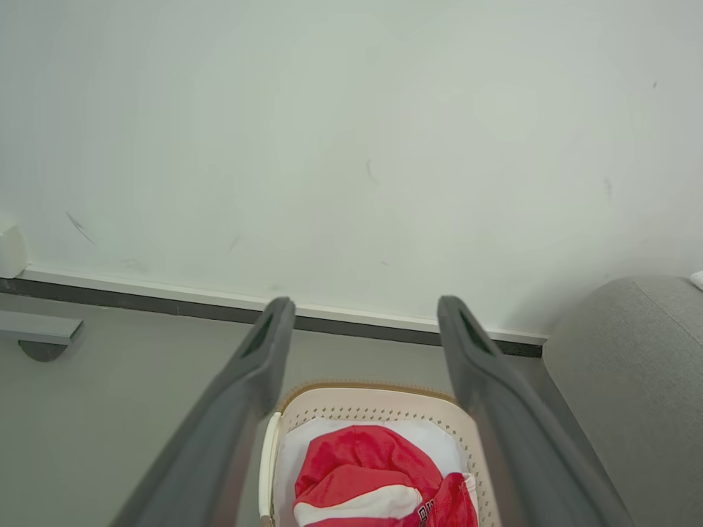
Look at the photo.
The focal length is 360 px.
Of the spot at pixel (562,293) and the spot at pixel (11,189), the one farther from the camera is the spot at pixel (562,293).
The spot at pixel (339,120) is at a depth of 553 millimetres.
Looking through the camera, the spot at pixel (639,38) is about 506 millimetres away.
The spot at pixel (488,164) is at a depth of 600 millimetres.
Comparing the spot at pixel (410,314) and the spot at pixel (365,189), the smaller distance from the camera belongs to the spot at pixel (365,189).
